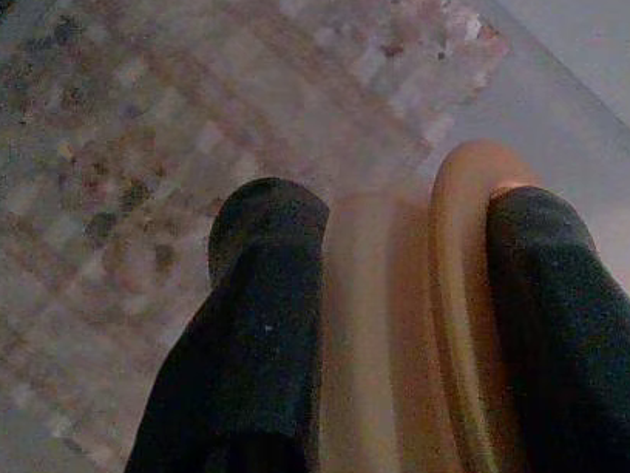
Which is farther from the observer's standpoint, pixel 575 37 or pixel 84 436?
pixel 84 436

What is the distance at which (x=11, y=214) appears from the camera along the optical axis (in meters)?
0.67

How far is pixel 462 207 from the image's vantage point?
0.285 ft

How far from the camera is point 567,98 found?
0.62 meters

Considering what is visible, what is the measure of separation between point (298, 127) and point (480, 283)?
575mm

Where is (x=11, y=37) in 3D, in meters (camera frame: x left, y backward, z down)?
(0.313, -0.645, -0.205)

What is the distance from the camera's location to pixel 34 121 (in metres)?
0.65

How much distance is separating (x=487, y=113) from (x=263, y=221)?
590 mm

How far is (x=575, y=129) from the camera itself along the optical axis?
62.8cm

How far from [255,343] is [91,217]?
2.102 feet

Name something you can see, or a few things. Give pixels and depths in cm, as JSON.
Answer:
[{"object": "round orange-tan dish", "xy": [400, 404], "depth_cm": 6.9}, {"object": "patterned mat", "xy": [153, 125], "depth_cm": 64.7}]

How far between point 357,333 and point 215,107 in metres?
0.59

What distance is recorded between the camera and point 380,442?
0.223 feet

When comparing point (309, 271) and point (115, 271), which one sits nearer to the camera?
point (309, 271)

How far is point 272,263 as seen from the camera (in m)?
0.07

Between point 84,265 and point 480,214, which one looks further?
point 84,265

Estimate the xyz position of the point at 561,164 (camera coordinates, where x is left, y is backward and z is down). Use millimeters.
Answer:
(-259, -634, -76)

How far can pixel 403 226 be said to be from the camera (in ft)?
0.28
